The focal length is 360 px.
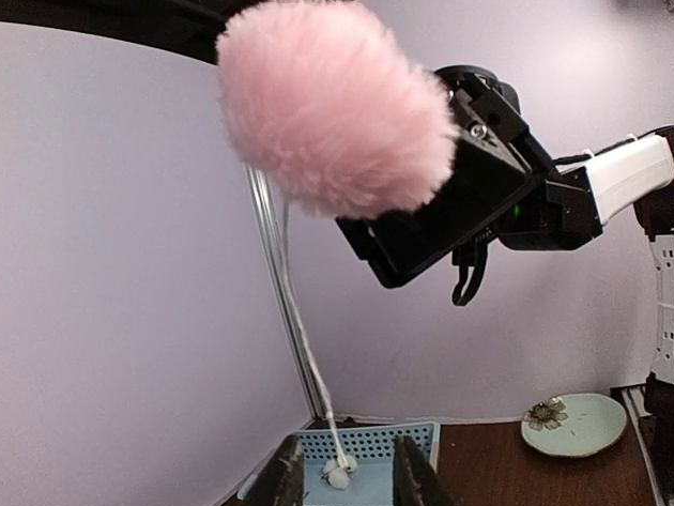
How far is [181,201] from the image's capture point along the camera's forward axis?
2.235 feet

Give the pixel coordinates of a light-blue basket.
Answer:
[411,434]

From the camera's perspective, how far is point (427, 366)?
73.8cm

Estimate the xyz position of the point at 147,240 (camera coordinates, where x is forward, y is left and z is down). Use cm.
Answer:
(59.7, 34.7, -2.6)

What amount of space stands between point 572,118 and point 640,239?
0.25 m

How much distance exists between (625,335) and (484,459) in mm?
360

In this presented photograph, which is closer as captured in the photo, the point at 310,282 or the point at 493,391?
the point at 493,391

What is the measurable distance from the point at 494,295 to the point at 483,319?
0.178 ft

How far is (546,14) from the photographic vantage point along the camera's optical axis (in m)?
0.50

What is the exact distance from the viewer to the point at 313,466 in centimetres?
61.8

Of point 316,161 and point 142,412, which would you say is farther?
point 142,412

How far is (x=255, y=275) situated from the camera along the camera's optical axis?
32.41 inches

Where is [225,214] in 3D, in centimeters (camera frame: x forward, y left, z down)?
(77.9, 25.0, -8.7)

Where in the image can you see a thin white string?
(304,340)

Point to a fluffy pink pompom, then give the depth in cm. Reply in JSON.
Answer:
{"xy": [331, 105], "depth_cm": 6.6}

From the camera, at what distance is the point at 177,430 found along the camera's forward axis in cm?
55.1

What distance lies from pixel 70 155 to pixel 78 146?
0.083 ft

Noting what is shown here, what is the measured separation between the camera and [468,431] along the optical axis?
613 millimetres

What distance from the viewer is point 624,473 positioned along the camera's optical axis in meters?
0.34
